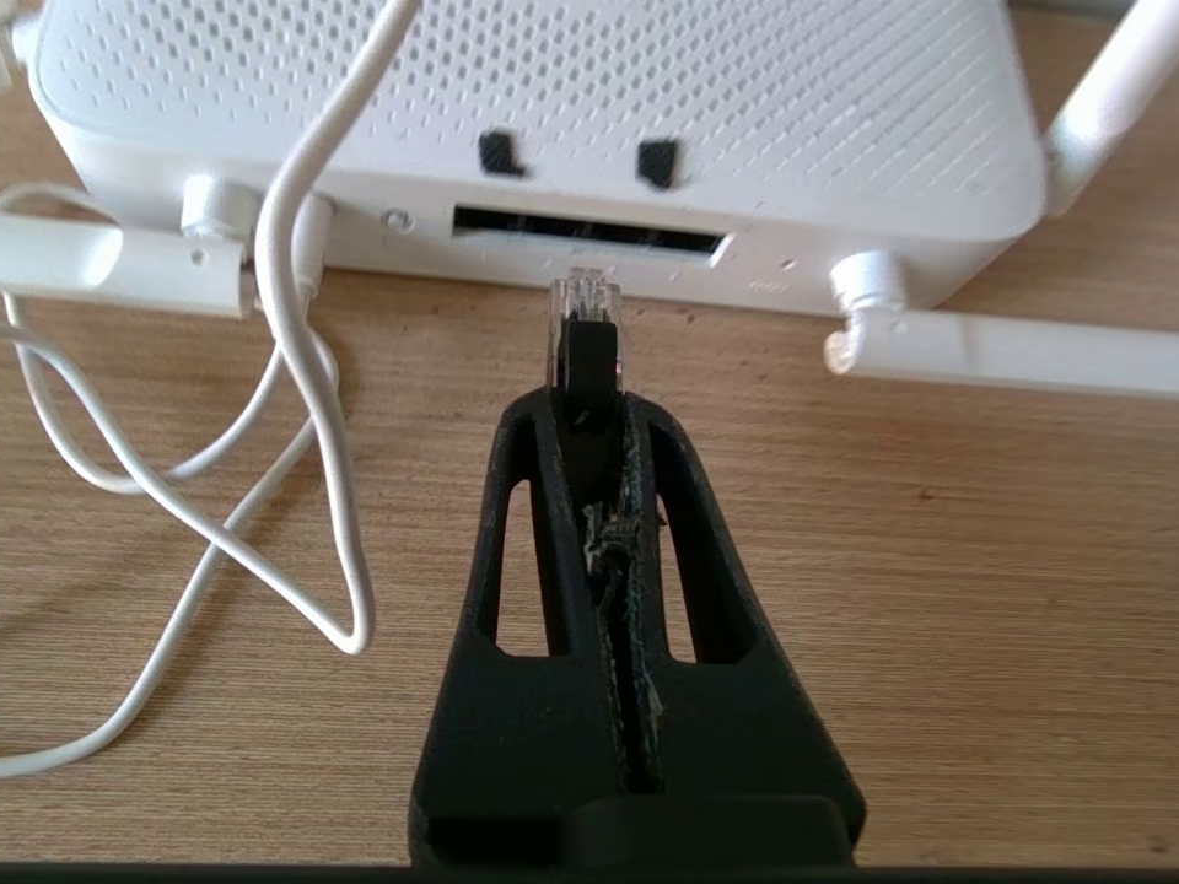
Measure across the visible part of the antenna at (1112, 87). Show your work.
Physical size ≈ 1.5 cm
Opposite edges: (1088, 70), (1143, 111)
Size in pixels = √((1143 − 1088)² + (111 − 70)²) = 69 px
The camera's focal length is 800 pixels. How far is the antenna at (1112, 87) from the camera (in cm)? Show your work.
Distance = focal length × physical size ÷ size in pixels = 800 × 1.5 ÷ 69 = 17.4 cm
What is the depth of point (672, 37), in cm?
17.3
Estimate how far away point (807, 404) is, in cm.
18.9
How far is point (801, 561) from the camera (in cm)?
17.4
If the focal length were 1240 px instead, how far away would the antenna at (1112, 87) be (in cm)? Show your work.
Distance = focal length × physical size ÷ size in pixels = 1240 × 1.5 ÷ 69 = 27.0 cm
